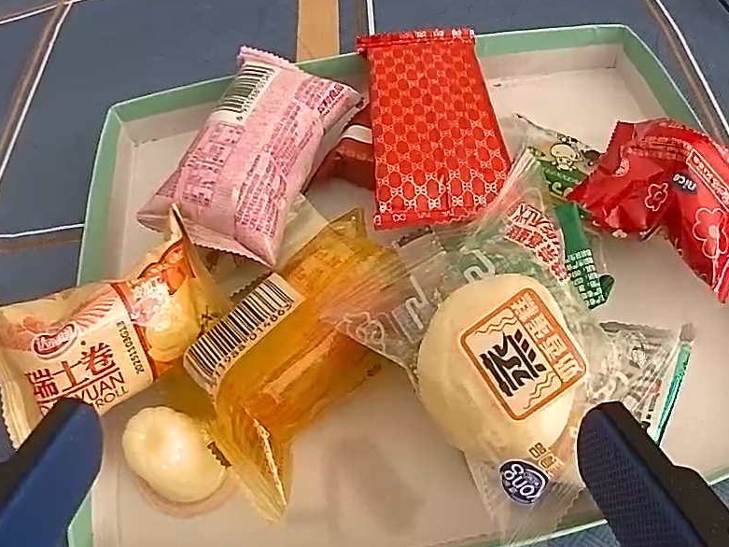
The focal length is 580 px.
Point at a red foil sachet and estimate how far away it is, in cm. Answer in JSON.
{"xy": [441, 155], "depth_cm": 22.7}
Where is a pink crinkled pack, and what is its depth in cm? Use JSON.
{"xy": [233, 189], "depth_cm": 21.5}
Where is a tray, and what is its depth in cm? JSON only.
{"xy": [384, 497], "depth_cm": 19.7}
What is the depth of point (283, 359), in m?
0.18
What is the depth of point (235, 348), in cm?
18.4
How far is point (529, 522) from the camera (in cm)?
15.0
